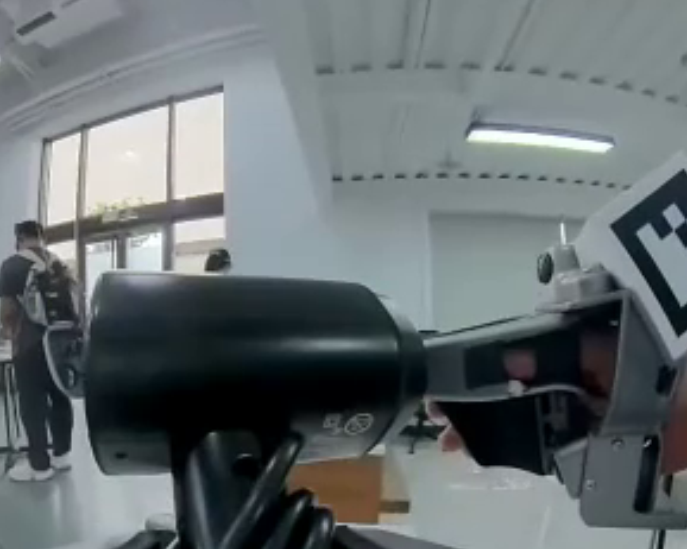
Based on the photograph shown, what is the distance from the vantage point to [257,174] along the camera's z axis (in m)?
4.10

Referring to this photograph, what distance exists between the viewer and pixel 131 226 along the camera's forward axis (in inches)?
169.10

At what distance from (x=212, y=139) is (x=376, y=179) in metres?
2.11

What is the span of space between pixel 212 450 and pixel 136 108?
571.0cm

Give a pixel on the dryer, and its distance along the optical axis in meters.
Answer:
(243, 367), 0.105 meters

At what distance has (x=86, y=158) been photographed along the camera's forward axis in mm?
4409

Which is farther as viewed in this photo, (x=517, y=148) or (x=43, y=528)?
(x=517, y=148)

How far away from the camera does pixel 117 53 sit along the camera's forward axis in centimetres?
393.4

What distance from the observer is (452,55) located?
88.92 inches

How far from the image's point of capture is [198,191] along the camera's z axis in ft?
14.20

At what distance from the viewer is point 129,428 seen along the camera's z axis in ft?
0.29

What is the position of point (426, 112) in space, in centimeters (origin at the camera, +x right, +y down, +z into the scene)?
(67.2, -125.4, 287.9)

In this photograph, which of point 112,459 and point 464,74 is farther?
point 464,74

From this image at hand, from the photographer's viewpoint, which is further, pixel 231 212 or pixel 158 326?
pixel 231 212

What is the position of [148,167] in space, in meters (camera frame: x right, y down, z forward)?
(-2.501, -1.552, 4.388)

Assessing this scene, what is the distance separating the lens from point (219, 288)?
116mm

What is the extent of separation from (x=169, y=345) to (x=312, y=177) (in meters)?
3.48

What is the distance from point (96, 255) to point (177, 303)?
17.390 feet
